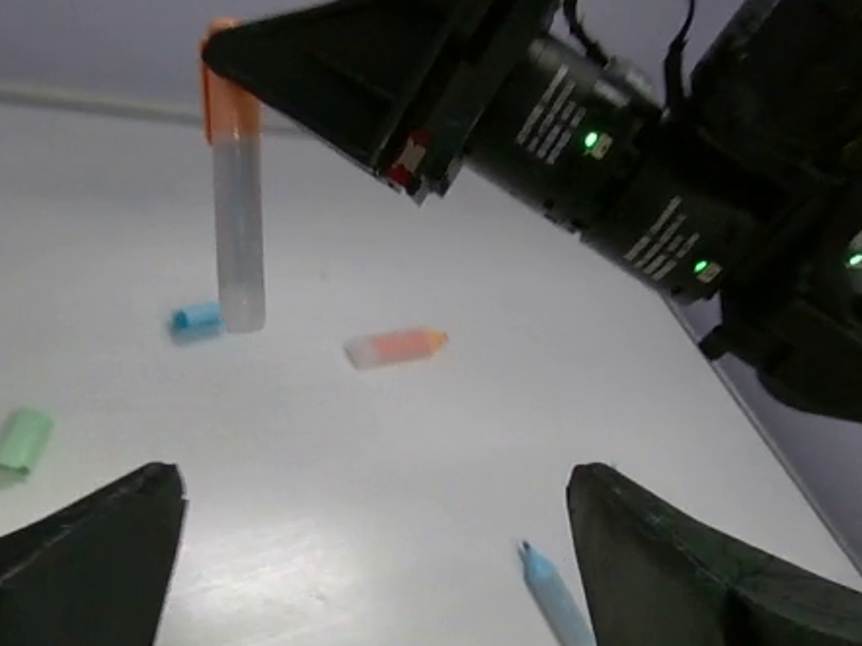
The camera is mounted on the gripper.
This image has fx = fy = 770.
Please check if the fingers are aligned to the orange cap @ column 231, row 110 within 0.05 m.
no
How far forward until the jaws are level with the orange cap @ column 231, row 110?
182 mm or so.
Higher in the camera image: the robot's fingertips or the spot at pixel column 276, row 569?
In the camera image, the robot's fingertips appear higher than the spot at pixel column 276, row 569.
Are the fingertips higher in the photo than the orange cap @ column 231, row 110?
No.
